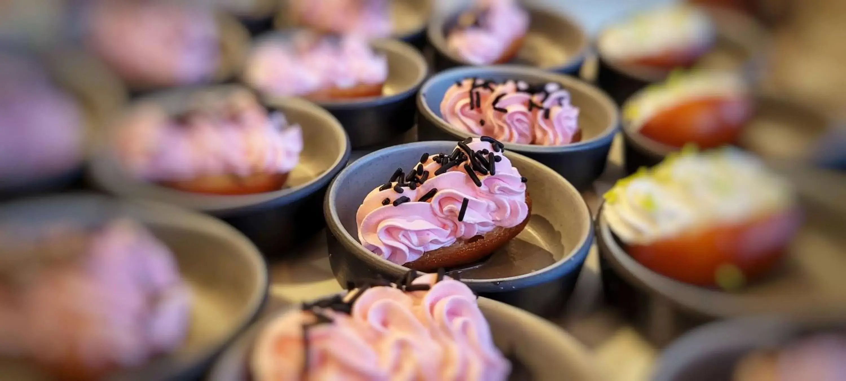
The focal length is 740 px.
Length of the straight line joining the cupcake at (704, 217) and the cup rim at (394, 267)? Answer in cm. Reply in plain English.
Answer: Roughly 11.3 cm.
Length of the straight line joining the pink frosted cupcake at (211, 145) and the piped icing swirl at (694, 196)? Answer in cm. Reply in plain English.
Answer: Roughly 18.1 cm.
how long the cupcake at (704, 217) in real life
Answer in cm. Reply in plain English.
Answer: around 7.0 cm
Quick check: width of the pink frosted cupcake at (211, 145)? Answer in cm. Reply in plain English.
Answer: Probably around 3.7 cm.
